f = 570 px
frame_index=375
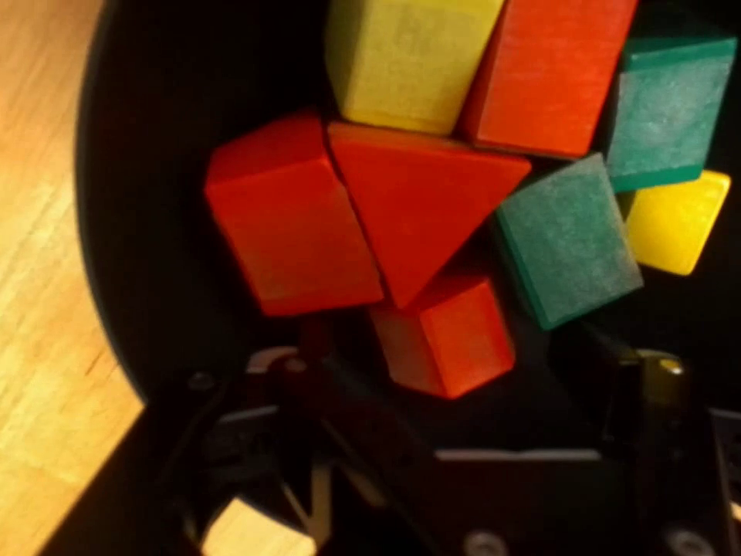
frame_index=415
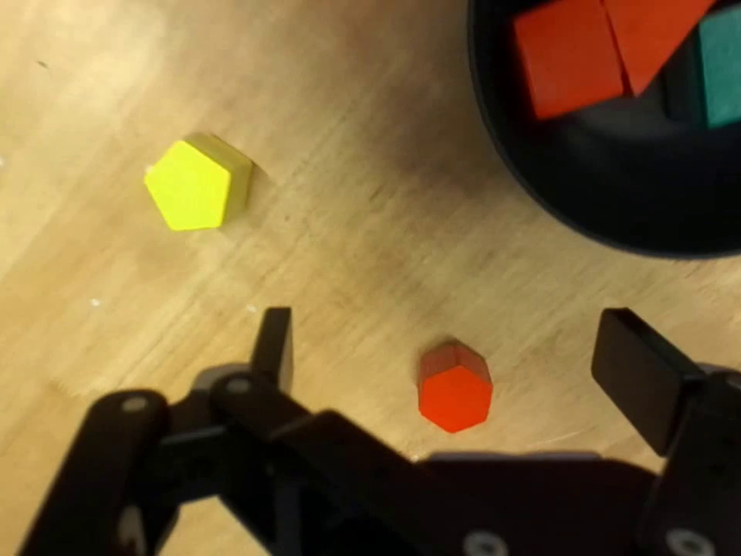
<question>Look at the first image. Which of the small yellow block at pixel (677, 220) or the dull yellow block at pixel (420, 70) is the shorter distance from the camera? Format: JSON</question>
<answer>{"answer": "dull yellow block"}</answer>
